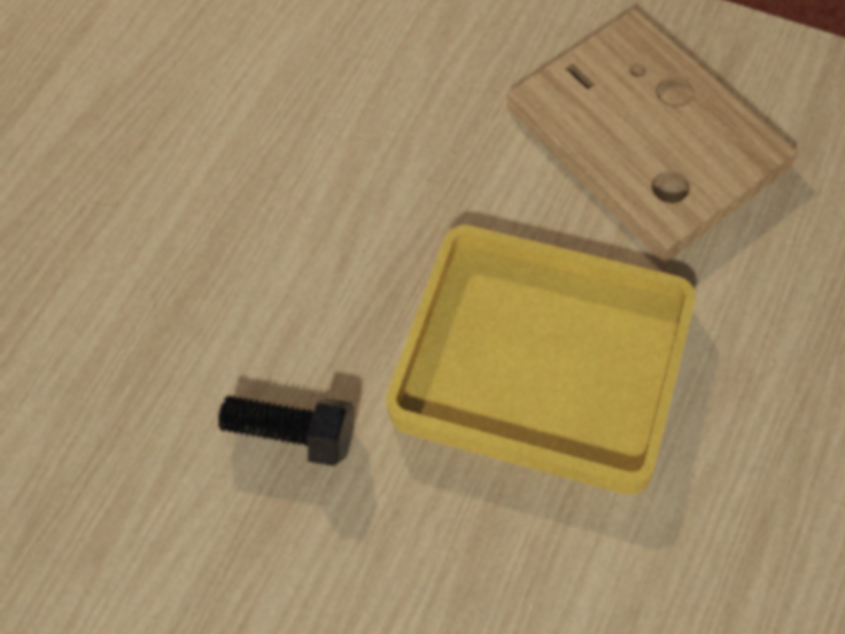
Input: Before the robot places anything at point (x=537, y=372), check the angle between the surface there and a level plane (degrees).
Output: 0°.
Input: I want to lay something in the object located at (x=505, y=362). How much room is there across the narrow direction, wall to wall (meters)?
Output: 0.088 m.
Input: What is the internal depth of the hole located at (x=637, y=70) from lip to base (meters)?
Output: 0.004 m.
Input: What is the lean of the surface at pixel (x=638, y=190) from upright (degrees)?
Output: 90°.
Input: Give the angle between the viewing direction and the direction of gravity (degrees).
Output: 27°.
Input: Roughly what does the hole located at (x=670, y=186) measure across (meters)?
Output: 0.018 m.
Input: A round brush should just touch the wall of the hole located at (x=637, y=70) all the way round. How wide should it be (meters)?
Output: 0.008 m.
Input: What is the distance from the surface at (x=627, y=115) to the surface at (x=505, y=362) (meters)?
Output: 0.138 m.
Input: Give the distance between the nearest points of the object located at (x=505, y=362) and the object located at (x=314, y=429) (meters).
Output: 0.014 m.
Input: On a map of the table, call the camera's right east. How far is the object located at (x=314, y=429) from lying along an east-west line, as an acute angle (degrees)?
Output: 13°.
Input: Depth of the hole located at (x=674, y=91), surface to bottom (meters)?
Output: 0.003 m.
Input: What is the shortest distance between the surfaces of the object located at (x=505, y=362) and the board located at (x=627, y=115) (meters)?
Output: 0.014 m.
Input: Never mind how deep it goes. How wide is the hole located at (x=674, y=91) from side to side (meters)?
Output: 0.018 m.
